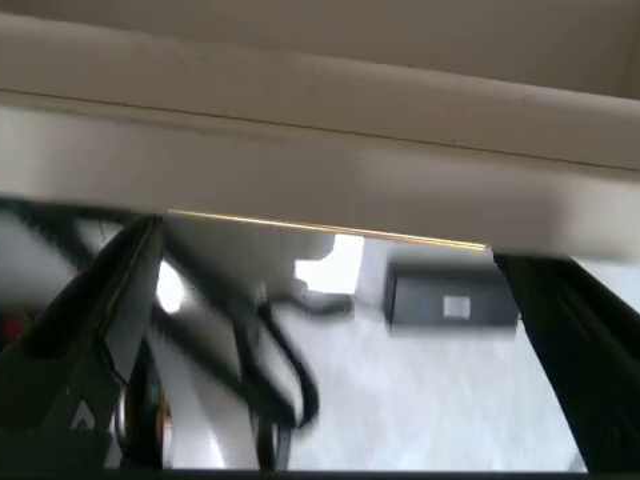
**Question:** How far into the scene is the surface at column 190, row 387, counting from the camera, in centimeters? Format: JSON
**Answer:** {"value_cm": 46.7}

**Question:** Depth of the surface at column 168, row 299 from the viewer, in centimeters? Format: JSON
**Answer:** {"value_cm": 42.7}

**Question:** Which is nearer in depth, the surface at column 476, row 350 or the surface at column 184, row 296? Format: JSON
**Answer:** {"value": "surface at column 184, row 296"}

**Question:** Could you work out the distance between the surface at column 487, row 419 and the surface at column 343, row 387, in centimeters? Format: JSON
**Answer:** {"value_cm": 27.7}

**Question:** Could you estimate how far the surface at column 487, row 419 is from the camera, in centimeters? Format: JSON
**Answer:** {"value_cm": 80.1}

**Question:** Quick one: depth of the surface at column 343, row 387, in centimeters? Format: JSON
**Answer:** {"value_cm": 75.5}

**Question:** Distance between the surface at column 190, row 387 and the surface at column 168, row 299 please
(Unit: centimeters) Format: JSON
**Answer:** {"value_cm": 10.9}

